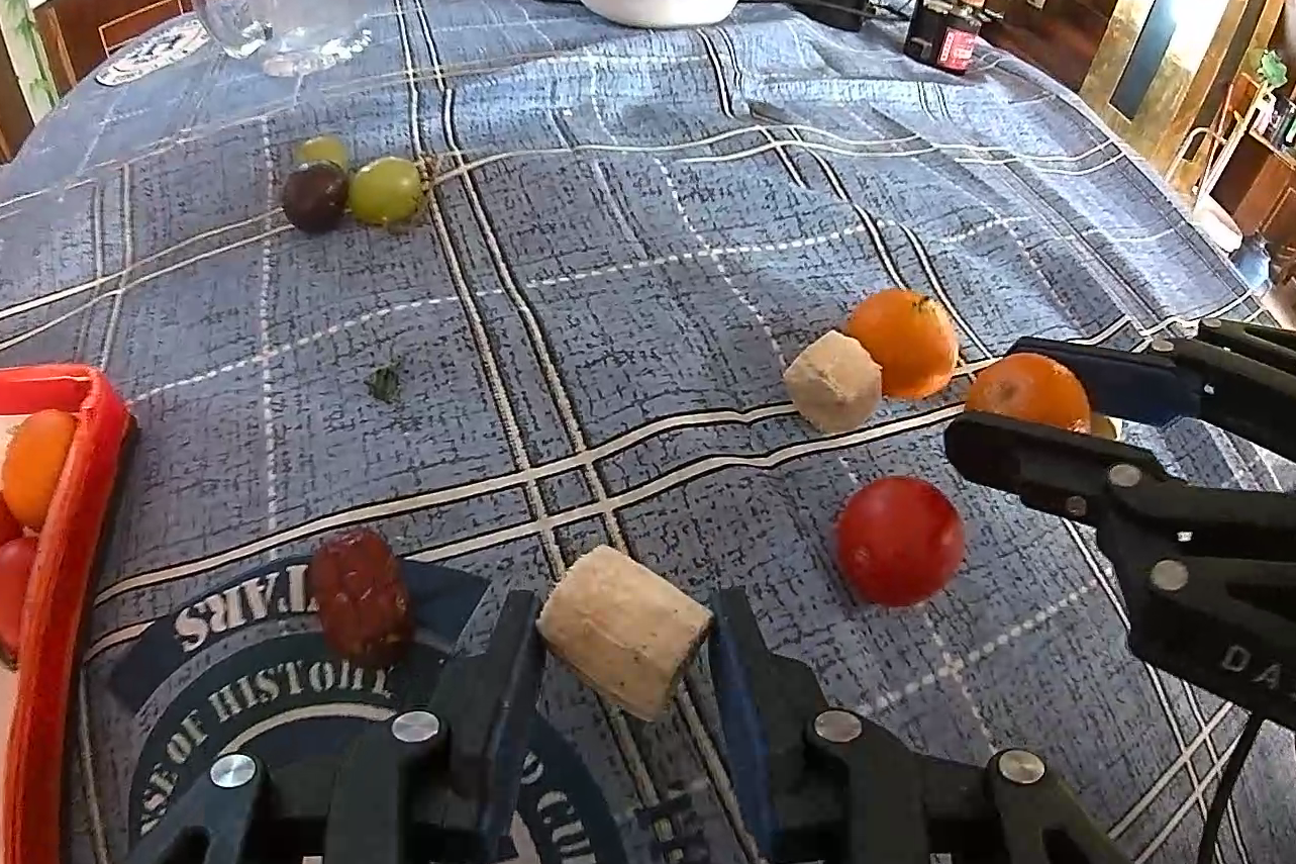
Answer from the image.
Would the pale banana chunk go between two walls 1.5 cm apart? no
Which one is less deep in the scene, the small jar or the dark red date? In the depth comparison of the small jar and the dark red date, the closer one is the dark red date.
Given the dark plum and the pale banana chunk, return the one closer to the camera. Weighing the dark plum against the pale banana chunk for camera distance, the nearer is the pale banana chunk.
